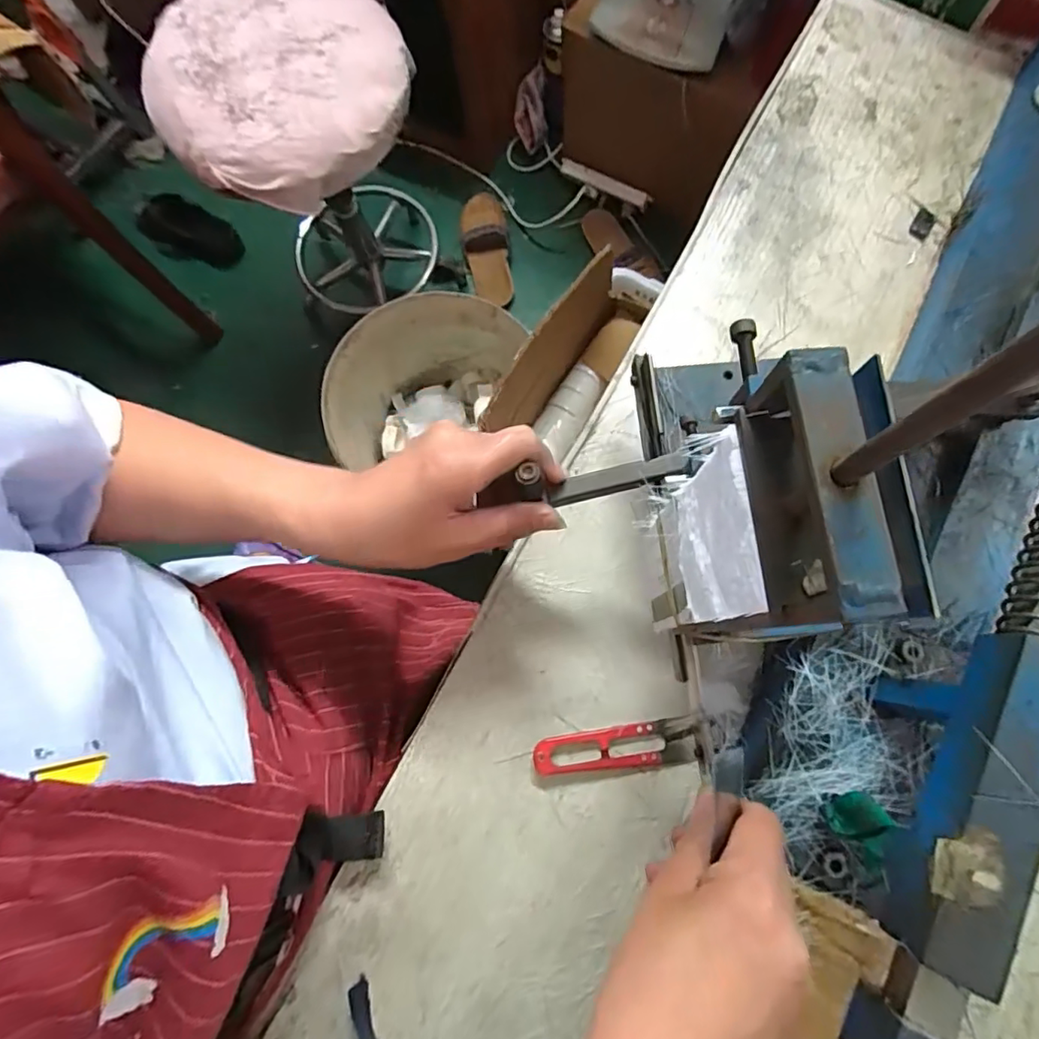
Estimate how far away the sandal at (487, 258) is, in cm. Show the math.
Edge pixels: (485, 192), (496, 306)
Physical size: about 24.2 cm
Size in the image = sqrt((496 - 485)^2 + (306 - 192)^2) = 115 px
Focal length: about 570 px
Depth = focal length * physical size / size in the image = 570 * 24.2 / 115 = 119.9 cm
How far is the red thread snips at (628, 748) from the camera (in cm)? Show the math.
Edge pixels: (531, 760), (705, 737)
Physical size: about 11.0 cm
Size in the image = sqrt((705 - 531)^2 + (760 - 737)^2) = 176 px
Depth = focal length * physical size / size in the image = 570 * 11.0 / 176 = 35.6 cm
